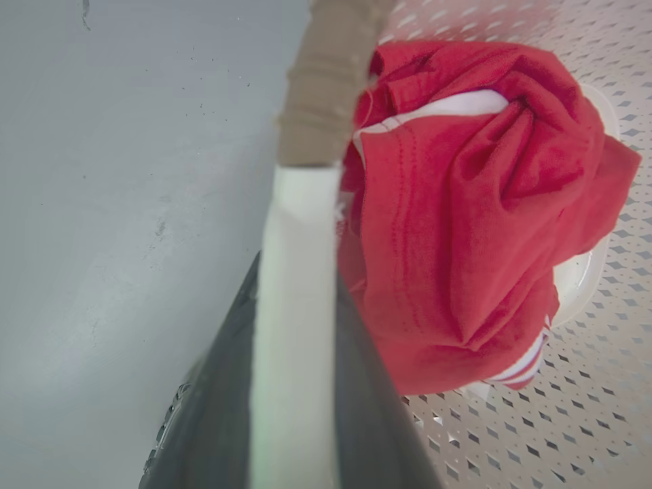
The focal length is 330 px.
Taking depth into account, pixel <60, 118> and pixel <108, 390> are 37 cm apart.
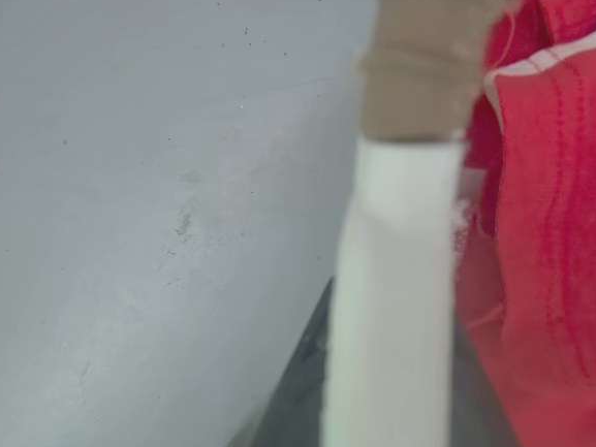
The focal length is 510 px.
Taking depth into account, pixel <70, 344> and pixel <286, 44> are 32 cm apart.
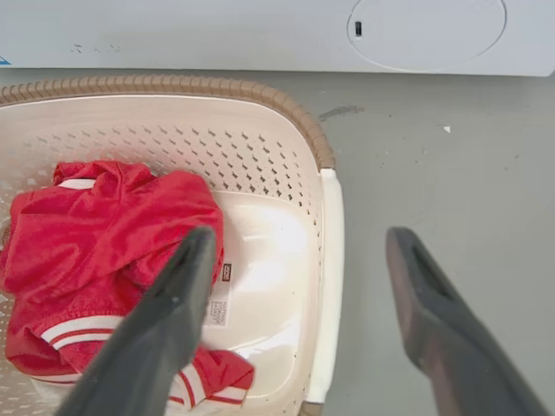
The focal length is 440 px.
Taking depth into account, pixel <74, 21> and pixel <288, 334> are 33 cm apart.
